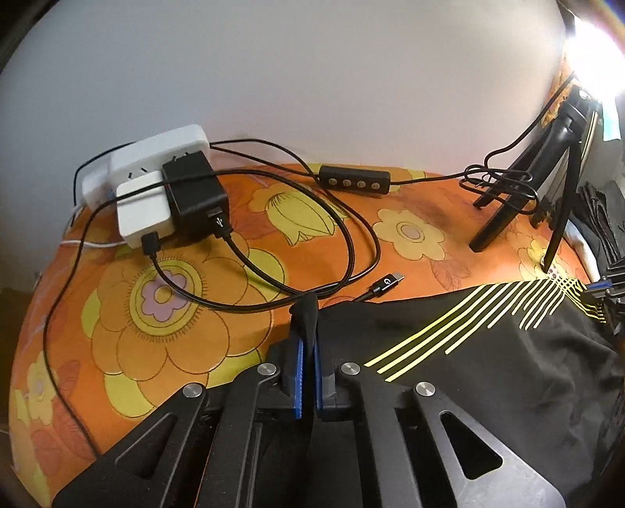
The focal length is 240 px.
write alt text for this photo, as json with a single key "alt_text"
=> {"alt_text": "a wrist camera view of a black gripper over dark fabric with yellow stripes, with chargers, looping black cables and a bright light on a tripod on an orange floral cloth"}
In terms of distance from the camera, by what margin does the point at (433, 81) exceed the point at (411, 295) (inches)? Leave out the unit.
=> 1.3
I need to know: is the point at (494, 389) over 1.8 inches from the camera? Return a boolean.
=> True
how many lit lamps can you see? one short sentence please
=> there is one lit lamp.
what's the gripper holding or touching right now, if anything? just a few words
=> a pinched-up bit of black fabric
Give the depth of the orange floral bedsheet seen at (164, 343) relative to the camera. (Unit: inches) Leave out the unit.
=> 4.9
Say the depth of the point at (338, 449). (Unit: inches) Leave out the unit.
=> 3.5
